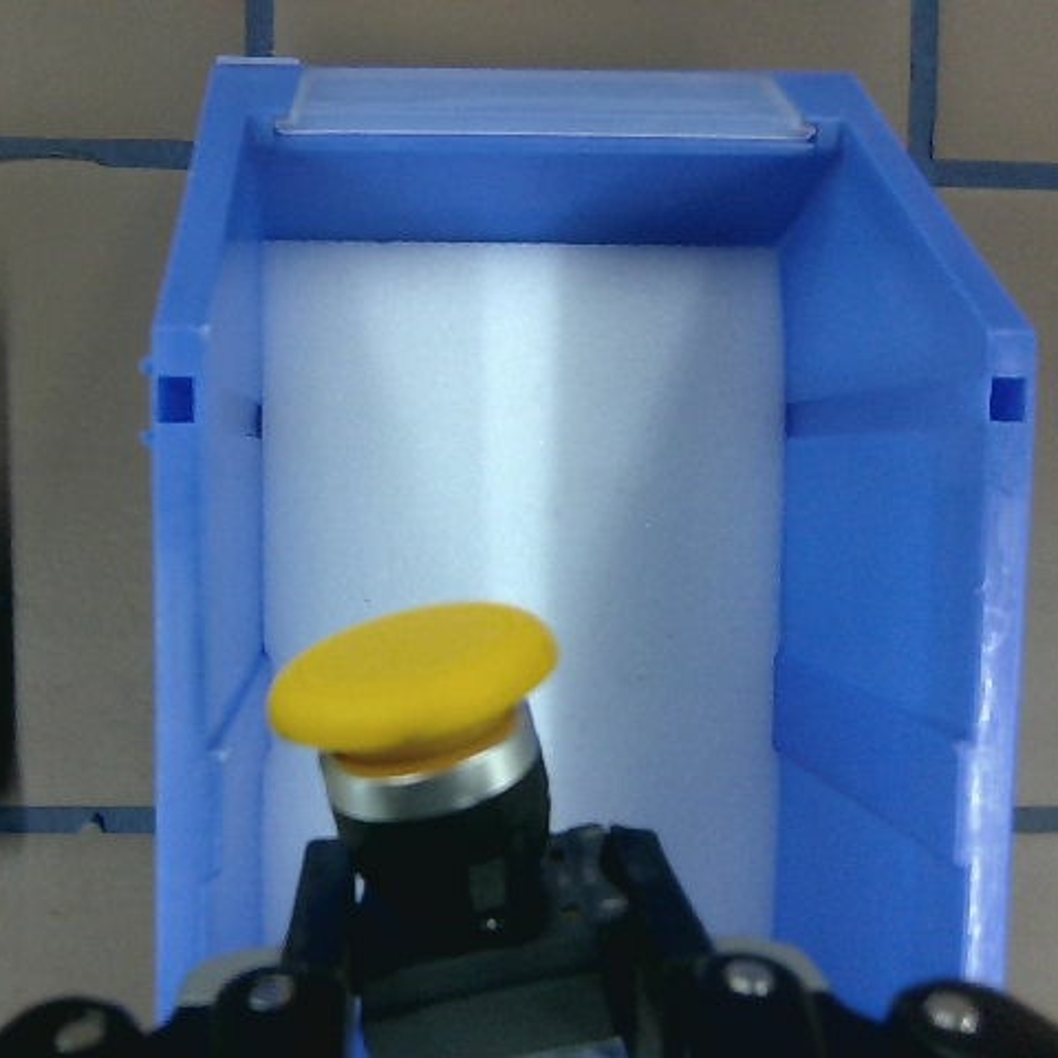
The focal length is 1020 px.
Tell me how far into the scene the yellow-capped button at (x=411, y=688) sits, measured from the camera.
It's about 5.5 inches away.

